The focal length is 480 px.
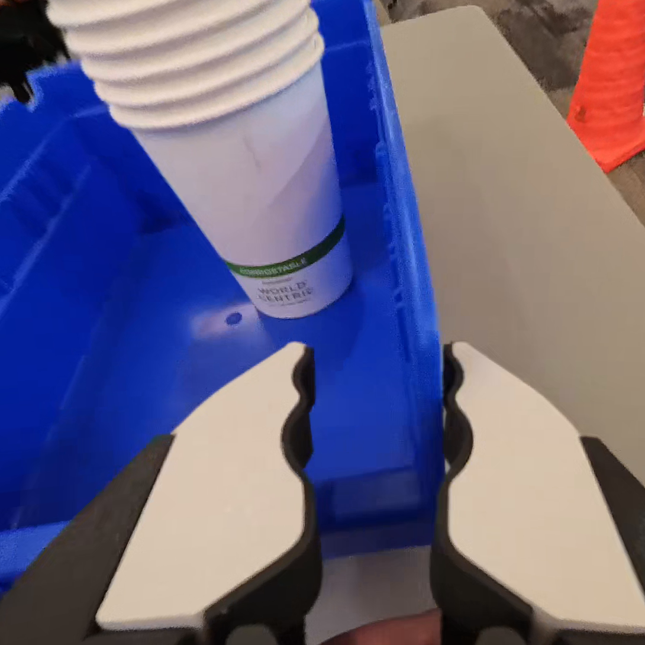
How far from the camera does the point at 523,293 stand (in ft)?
0.77

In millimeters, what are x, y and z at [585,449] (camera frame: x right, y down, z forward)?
(49, 24, 81)

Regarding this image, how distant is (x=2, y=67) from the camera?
2.54 meters

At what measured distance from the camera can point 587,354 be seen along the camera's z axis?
0.650 feet

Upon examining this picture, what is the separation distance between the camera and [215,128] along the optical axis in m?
0.19

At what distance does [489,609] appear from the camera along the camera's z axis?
0.06 meters

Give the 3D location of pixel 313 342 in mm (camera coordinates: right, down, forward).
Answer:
(-3, 12, 251)

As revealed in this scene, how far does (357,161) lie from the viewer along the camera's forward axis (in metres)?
0.34

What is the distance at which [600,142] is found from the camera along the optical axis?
1.49 meters

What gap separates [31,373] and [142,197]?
0.16 metres

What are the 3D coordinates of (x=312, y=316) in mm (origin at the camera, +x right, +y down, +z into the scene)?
(-4, -2, 265)

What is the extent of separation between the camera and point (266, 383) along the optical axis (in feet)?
0.36

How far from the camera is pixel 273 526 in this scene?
72mm
